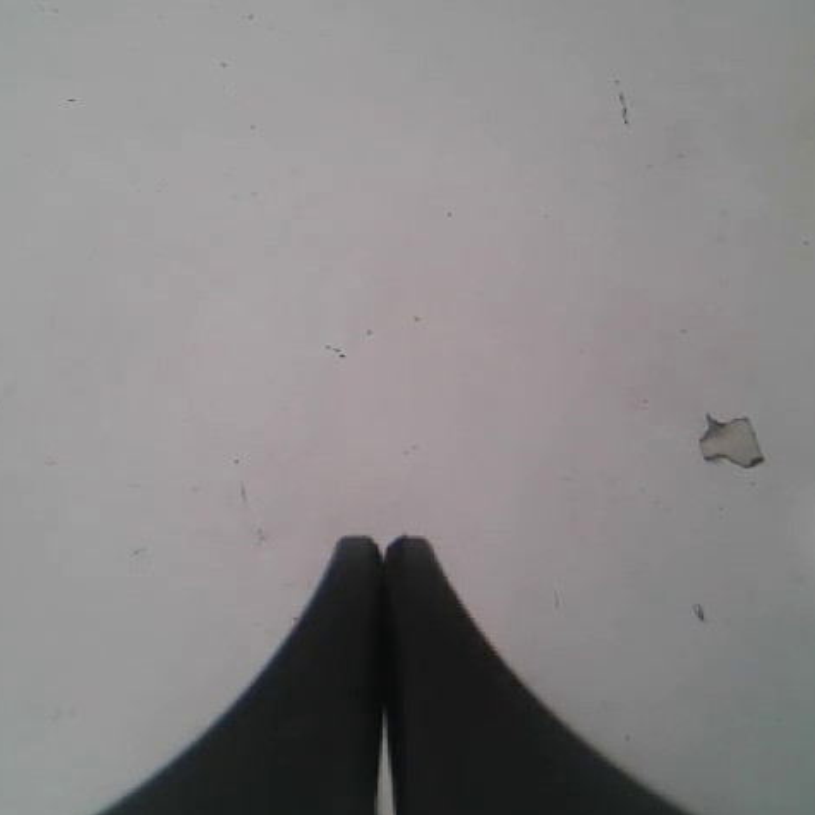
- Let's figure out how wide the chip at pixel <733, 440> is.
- ~2.1 cm.
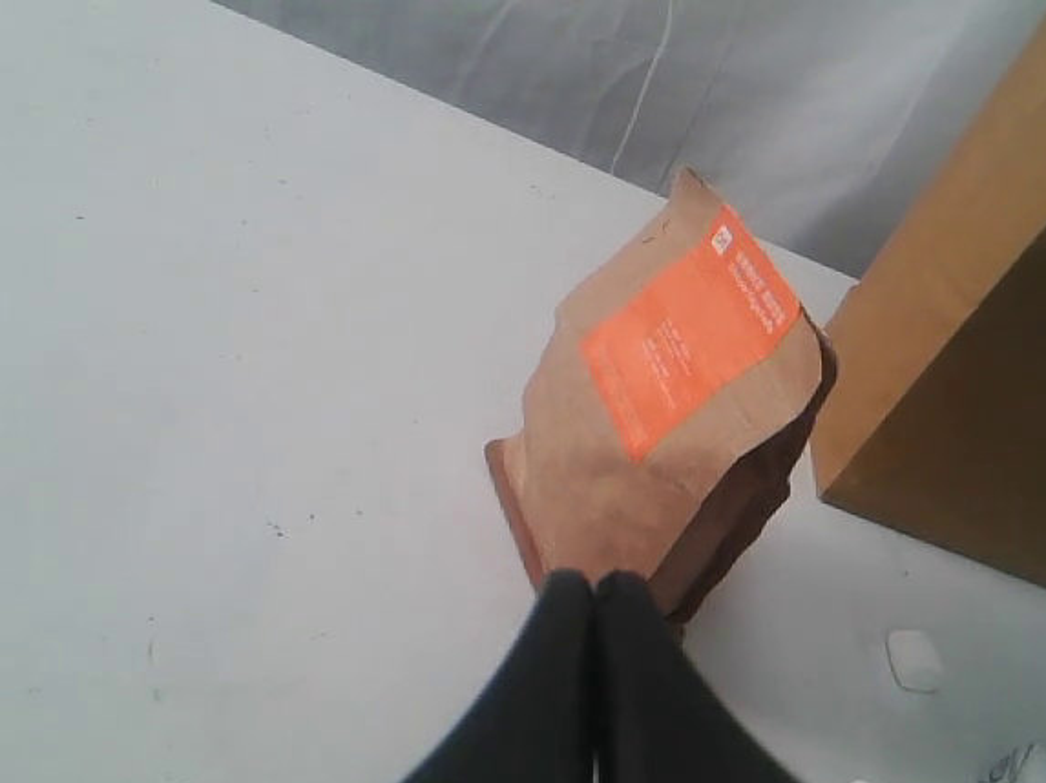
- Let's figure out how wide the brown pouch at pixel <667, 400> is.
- ~12.6 cm.
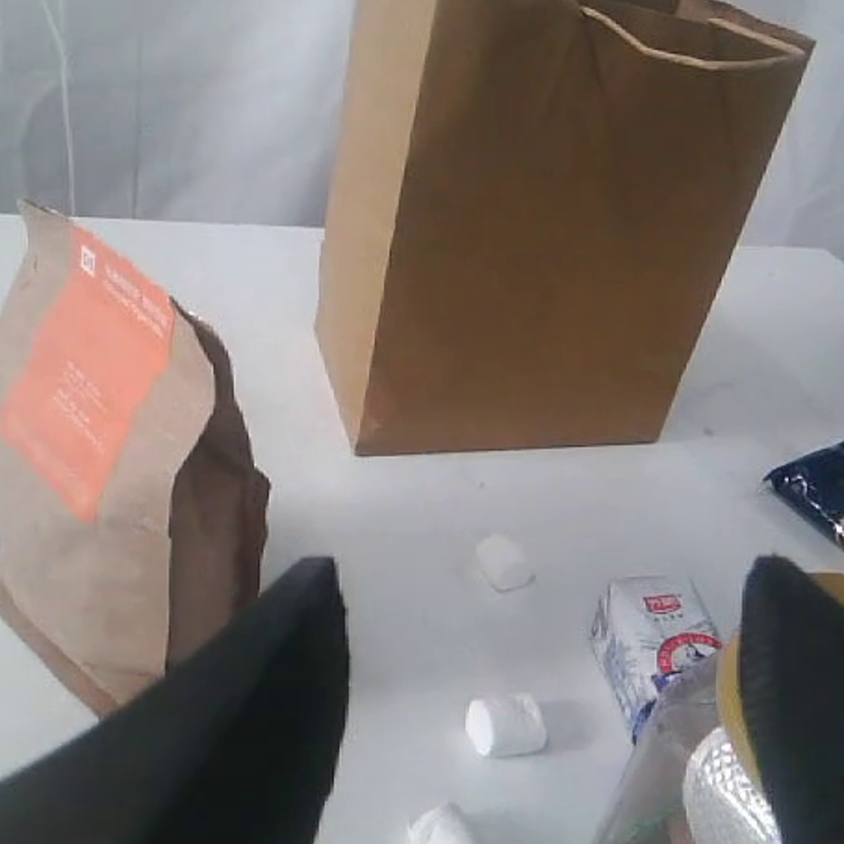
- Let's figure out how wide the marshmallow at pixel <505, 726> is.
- ~3.3 cm.
